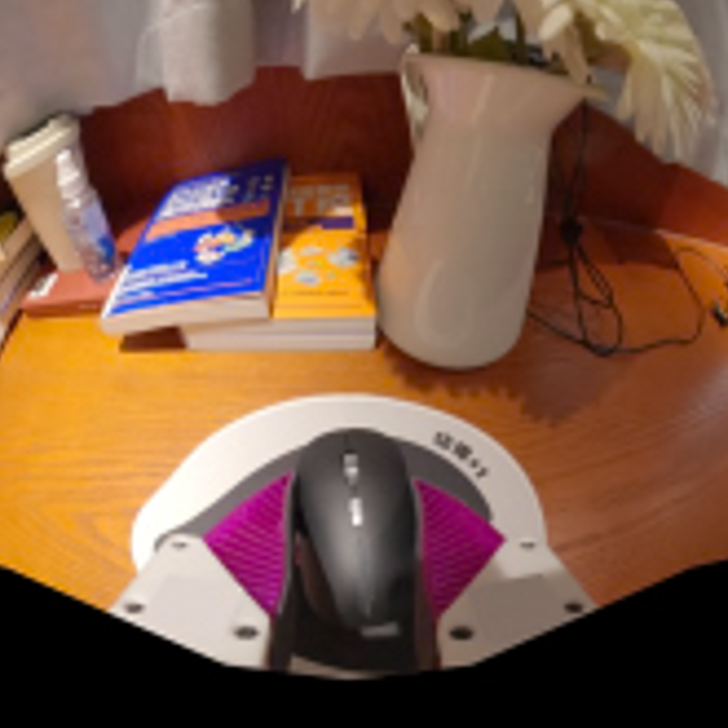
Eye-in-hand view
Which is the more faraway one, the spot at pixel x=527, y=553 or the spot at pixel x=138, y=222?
The spot at pixel x=138, y=222
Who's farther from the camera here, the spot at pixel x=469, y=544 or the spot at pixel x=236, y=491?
The spot at pixel x=236, y=491
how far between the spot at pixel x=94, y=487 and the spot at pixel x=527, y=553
27.4 centimeters
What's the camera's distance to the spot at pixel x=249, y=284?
25.6 centimeters
